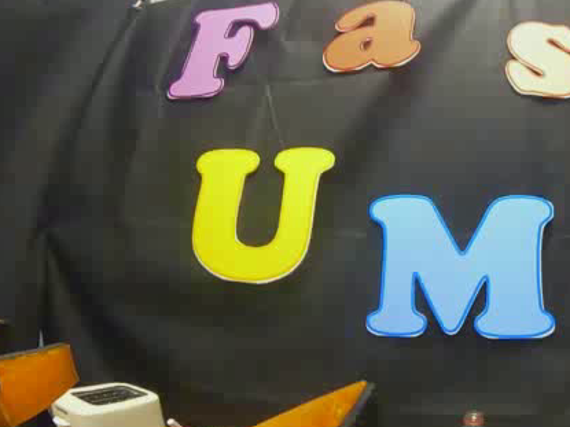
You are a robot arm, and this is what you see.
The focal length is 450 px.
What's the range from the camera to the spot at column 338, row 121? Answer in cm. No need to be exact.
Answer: That's 95 cm.
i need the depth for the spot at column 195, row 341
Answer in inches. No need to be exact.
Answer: Approximately 36 in.
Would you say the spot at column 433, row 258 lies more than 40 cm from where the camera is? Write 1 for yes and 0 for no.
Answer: 1
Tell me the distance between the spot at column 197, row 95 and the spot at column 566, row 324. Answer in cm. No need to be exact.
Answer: That's roughly 101 cm.
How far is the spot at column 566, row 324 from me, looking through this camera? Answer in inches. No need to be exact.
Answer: About 25 in.
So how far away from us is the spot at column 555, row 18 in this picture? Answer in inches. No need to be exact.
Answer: 32 in.
